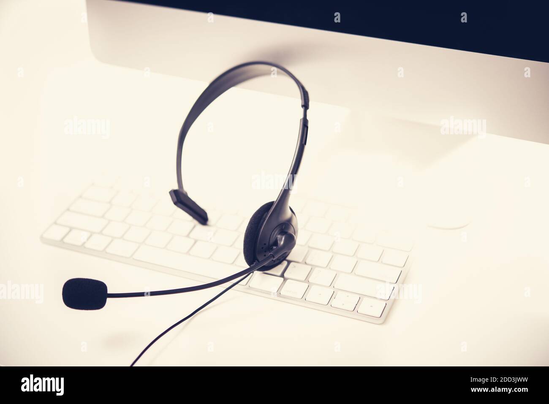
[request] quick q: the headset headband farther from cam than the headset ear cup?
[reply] yes
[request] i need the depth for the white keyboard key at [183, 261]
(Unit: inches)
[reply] 24.1
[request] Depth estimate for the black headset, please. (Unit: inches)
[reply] 23.1
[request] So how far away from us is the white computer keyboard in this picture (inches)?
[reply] 24.4
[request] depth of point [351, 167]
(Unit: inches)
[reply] 27.9
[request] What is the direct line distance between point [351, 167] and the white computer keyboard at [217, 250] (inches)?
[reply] 6.3
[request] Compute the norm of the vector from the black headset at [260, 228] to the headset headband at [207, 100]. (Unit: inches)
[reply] 6.1
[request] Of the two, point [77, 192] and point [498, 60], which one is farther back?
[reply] point [77, 192]
